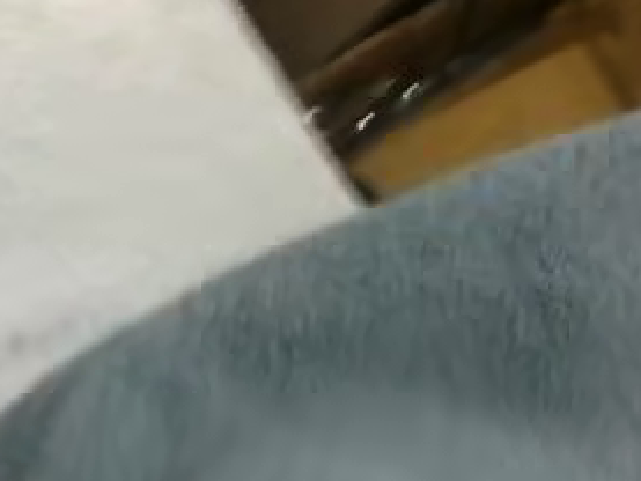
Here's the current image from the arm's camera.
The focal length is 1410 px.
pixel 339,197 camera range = 0.553 meters
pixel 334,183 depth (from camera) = 0.554 meters
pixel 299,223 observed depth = 0.529 meters
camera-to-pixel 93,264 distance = 0.446 meters
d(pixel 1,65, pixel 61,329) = 0.092 meters
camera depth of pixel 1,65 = 0.461 meters
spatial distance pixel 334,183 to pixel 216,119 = 0.058 meters
